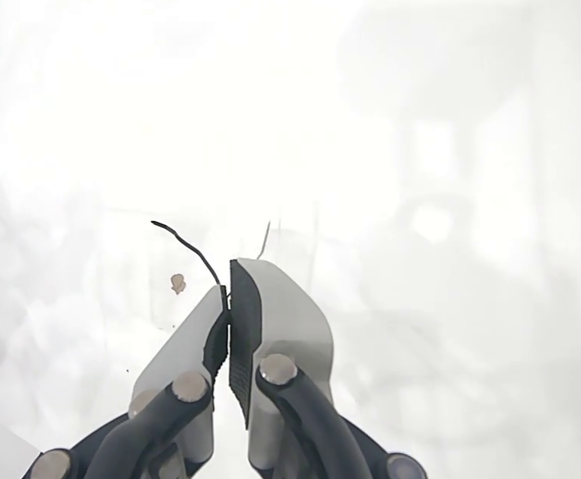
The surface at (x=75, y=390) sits 0.296 m from the camera.
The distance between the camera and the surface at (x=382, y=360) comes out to 0.196 m.
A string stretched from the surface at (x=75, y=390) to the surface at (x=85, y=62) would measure 0.264 m.
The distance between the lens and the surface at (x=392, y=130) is 0.172 m.
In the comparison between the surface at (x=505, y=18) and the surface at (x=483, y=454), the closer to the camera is the surface at (x=505, y=18).
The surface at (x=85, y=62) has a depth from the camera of 0.222 m.
